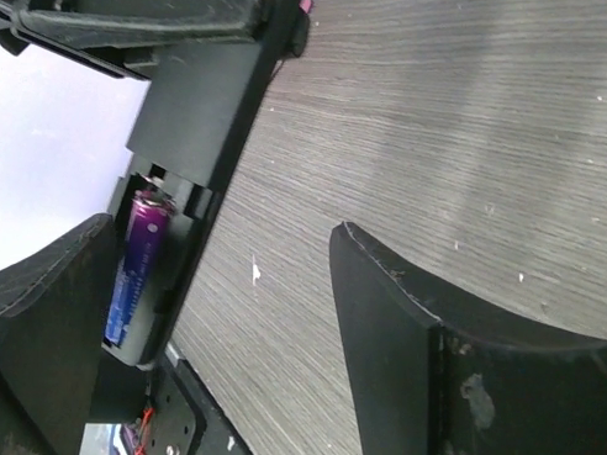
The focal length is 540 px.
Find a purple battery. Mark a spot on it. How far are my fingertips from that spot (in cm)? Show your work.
Where the fingertips would meet: at (221, 233), depth ≈ 14.9 cm
Purple battery: at (151, 202), depth ≈ 14.5 cm
Ahead = object depth − fingertip depth = 14.5 − 14.9 = -0.4 cm
Right of the fingertips ≈ -1.9 cm
Down from the fingertips ≈ -0.9 cm
Straight-line distance = √(ahead² + right² + down²) = √((-0.4)² + (-1.9)² + (-0.9)²) = 2.1 cm
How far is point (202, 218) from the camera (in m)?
0.142
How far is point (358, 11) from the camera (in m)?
0.359
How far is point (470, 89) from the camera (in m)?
0.265
